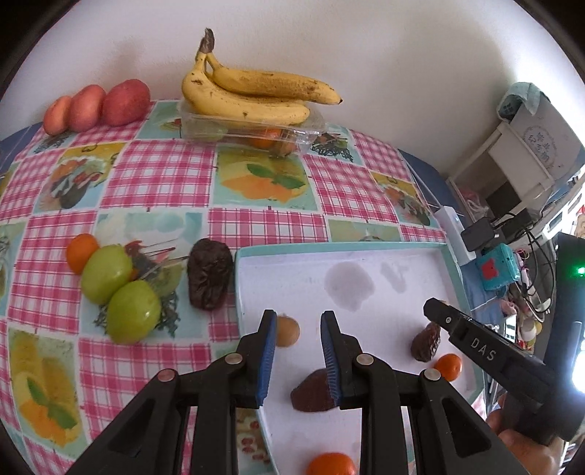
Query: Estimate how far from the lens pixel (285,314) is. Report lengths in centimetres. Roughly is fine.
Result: 18cm
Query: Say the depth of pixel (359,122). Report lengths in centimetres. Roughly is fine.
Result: 39cm
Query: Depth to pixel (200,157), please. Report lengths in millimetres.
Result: 230mm
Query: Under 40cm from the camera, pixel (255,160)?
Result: yes
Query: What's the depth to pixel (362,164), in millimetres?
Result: 350mm
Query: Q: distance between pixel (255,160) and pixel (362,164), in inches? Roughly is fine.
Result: 8in
